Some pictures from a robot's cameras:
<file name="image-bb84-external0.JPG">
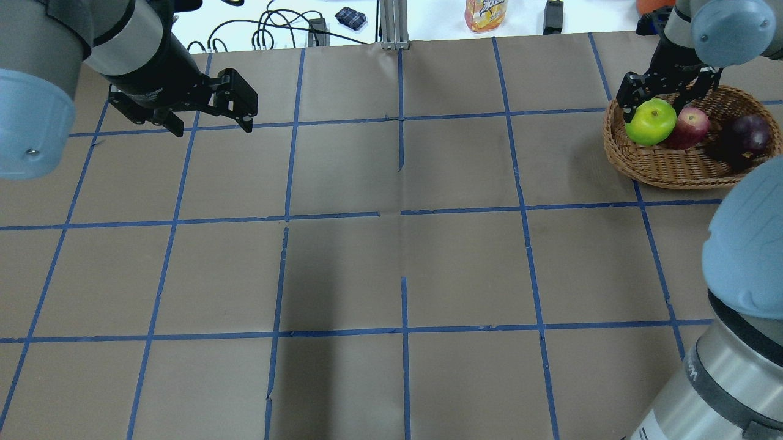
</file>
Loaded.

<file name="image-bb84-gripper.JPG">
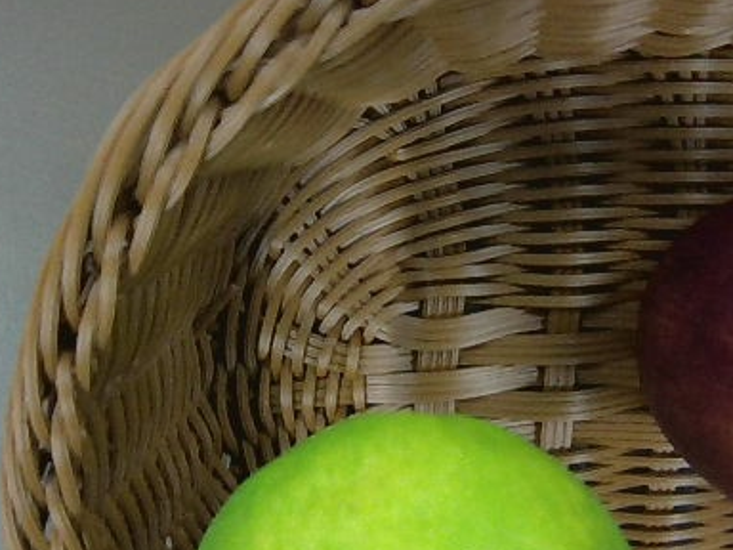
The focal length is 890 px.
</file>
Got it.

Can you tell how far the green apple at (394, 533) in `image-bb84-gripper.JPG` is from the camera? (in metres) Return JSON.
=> {"result_m": 0.129}
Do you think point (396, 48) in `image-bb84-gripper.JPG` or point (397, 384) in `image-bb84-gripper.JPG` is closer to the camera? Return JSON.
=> {"result": "point (396, 48) in `image-bb84-gripper.JPG`"}
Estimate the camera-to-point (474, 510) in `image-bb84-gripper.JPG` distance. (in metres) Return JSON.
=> {"result_m": 0.132}
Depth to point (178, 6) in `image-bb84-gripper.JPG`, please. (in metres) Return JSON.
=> {"result_m": 0.212}
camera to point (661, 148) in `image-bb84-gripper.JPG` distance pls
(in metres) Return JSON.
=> {"result_m": 0.230}
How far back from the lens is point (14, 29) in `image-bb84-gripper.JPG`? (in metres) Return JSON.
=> {"result_m": 0.210}
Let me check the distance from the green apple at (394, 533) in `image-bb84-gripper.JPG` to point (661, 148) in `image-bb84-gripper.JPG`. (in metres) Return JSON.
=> {"result_m": 0.143}
